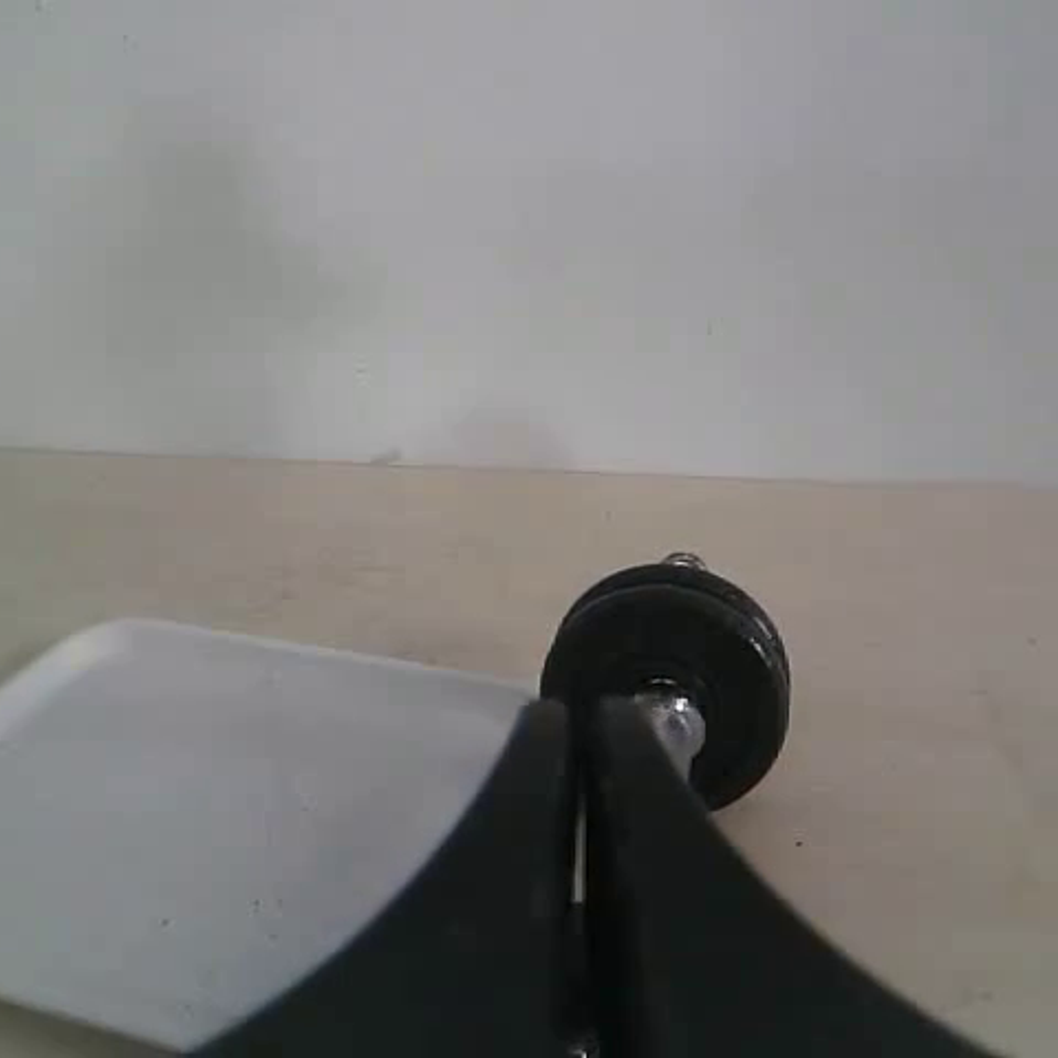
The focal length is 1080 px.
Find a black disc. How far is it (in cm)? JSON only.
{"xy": [651, 627], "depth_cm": 39.5}
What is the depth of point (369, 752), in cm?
45.4
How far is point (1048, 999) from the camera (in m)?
0.34
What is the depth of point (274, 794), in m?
0.43
